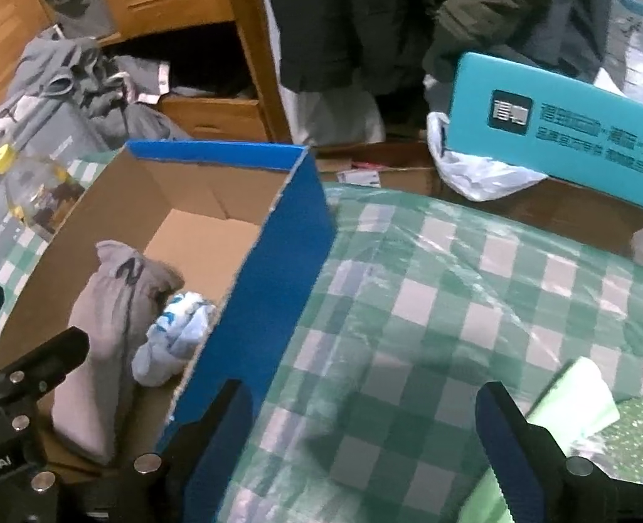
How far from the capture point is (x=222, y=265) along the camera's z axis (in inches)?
14.99

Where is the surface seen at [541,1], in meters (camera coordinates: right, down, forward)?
(0.242, -0.312, 0.322)

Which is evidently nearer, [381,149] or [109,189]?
[109,189]

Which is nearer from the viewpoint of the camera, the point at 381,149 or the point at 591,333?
the point at 591,333

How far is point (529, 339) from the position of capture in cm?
28.4

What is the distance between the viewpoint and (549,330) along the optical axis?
0.28 meters

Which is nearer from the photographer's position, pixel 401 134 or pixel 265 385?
pixel 265 385

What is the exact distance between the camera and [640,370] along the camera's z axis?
24.4cm

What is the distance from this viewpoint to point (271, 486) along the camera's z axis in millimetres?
248

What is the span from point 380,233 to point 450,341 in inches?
4.52

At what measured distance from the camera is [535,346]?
0.28 m

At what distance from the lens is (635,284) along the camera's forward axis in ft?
0.89

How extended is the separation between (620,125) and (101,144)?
0.85m

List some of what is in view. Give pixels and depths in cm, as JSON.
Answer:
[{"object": "light green cloth", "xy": [568, 398], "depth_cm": 22.7}]

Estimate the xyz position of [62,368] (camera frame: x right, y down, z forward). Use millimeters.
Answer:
(-111, 42, 133)

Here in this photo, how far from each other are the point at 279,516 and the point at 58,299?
0.28 m

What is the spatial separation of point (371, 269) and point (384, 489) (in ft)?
0.59

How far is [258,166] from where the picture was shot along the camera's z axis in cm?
31.3
